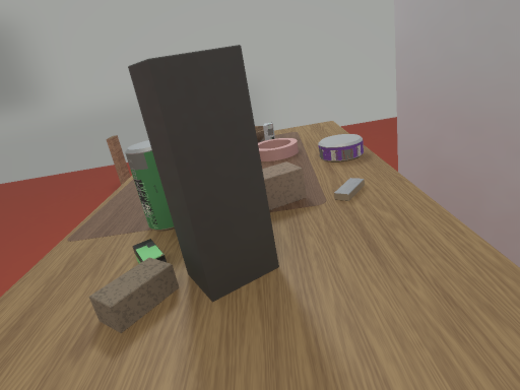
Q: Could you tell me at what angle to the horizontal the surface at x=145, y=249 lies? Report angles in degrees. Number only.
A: 0
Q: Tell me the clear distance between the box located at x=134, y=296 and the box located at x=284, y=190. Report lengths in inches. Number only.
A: 7.1
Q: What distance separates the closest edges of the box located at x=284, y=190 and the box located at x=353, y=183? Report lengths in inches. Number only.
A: 1.7
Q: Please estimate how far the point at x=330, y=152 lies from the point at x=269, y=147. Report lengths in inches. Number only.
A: 7.9
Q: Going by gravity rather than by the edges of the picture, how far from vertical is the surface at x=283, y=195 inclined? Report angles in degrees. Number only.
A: 0
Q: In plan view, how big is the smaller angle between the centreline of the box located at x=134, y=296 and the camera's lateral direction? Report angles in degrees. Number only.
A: 55
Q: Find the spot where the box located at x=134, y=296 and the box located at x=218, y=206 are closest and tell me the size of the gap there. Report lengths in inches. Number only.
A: 0.6
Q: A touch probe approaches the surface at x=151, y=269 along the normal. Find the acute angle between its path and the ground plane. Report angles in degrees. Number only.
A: 89
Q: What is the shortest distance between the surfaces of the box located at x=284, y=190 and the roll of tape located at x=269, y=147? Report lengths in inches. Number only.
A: 7.2
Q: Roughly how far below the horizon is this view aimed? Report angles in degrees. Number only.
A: 21
